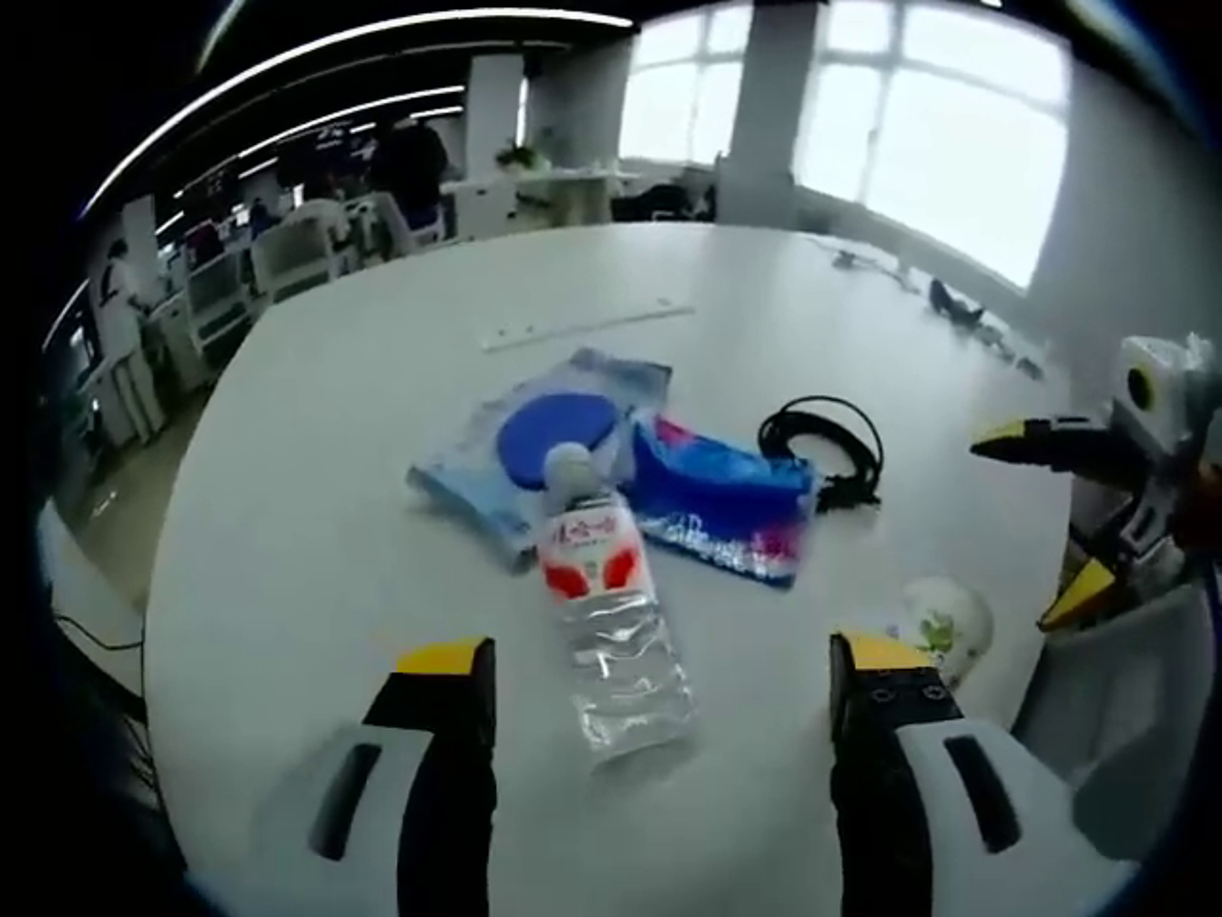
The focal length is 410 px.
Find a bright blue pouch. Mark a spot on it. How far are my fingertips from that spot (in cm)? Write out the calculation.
Where the fingertips would meet: at (641, 625), depth ~ 12.4 cm
Bright blue pouch: at (707, 497), depth ~ 26.1 cm
Ahead = object depth - fingertip depth = 26.1 - 12.4 = 13.7 cm
Right of the fingertips ~ 4.0 cm
Down from the fingertips ~ -3.2 cm
Straight-line distance = sqrt(ahead**2 + right**2 + down**2) = sqrt(13.7**2 + 4.0**2 + (-3.2)**2) = 14.6 cm
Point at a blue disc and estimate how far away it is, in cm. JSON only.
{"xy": [545, 421], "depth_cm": 30.8}
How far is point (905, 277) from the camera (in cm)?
107.8
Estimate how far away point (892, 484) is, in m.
0.32
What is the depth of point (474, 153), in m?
3.58
